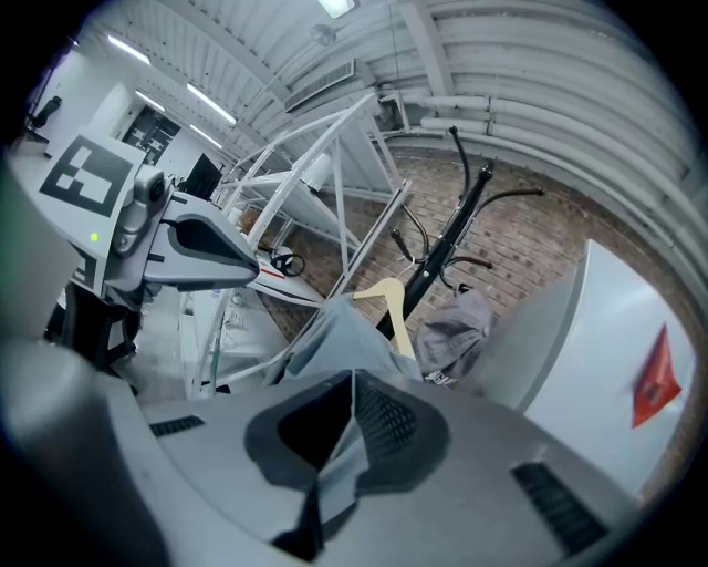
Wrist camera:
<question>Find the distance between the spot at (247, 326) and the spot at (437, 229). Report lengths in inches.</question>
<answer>51.7 inches</answer>
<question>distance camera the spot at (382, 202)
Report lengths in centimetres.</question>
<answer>115.0 centimetres</answer>
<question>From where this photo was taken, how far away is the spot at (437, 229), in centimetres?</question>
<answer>91.1 centimetres</answer>
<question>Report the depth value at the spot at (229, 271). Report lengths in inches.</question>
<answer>5.1 inches</answer>
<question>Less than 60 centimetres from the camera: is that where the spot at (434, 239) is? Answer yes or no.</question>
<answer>no</answer>
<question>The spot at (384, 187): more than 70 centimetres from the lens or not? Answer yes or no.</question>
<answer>yes</answer>
